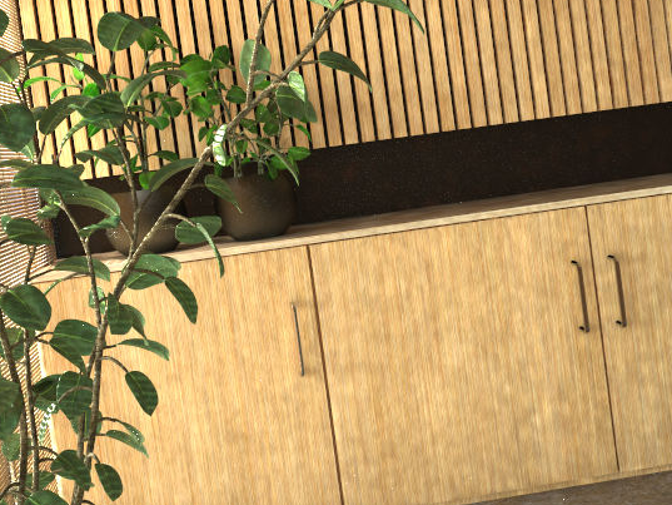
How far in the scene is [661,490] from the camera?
479 centimetres

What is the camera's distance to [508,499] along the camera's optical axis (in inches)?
195

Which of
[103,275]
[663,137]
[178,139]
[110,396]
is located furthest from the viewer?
[663,137]

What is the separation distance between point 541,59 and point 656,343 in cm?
149

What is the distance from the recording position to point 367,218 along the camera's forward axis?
537cm

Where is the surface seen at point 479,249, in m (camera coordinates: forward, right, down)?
(4.84, 0.63, -0.01)

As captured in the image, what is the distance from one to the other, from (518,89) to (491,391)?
151 centimetres

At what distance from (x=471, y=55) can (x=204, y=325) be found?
1859mm

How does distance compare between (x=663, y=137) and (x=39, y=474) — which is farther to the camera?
(x=663, y=137)

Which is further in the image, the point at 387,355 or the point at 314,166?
the point at 314,166

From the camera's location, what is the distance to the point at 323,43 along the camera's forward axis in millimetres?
5307

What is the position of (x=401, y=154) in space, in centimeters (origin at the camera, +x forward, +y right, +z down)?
(559, 33, -49)

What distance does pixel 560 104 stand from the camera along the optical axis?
543 centimetres

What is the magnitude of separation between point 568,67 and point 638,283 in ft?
3.88

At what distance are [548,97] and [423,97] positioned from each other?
64 cm

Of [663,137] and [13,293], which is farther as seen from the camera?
[663,137]

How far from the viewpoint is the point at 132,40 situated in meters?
3.23

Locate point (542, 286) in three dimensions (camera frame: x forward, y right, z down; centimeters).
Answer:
(488, 91, 15)

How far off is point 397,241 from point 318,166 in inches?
35.9

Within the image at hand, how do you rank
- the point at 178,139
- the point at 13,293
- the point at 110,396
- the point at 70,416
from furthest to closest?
the point at 178,139 → the point at 110,396 → the point at 70,416 → the point at 13,293

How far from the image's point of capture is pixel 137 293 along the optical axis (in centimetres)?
474

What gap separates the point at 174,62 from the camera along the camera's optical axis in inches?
207

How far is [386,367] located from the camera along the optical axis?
4853mm
